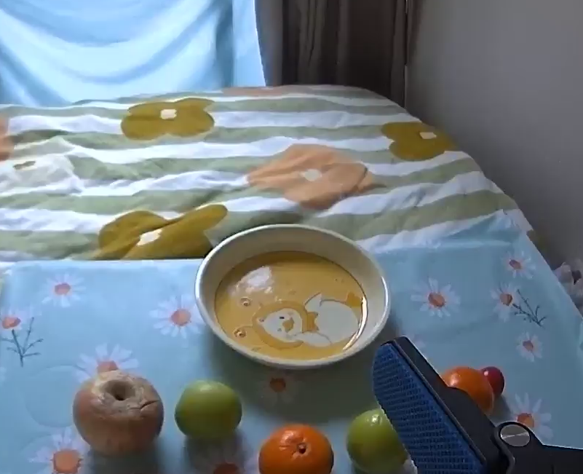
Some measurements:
Let me know the depth of the spot at pixel (x=436, y=218).
Answer: 909mm
How much farther off is the spot at pixel (x=272, y=99) than the spot at pixel (x=41, y=365)?
Answer: 945mm
Depth of the spot at pixel (x=73, y=365) from the viewer?
Answer: 381mm
Please verify whether the lens is less than 600mm from the spot at pixel (x=7, y=41). (Y/N)
Answer: N
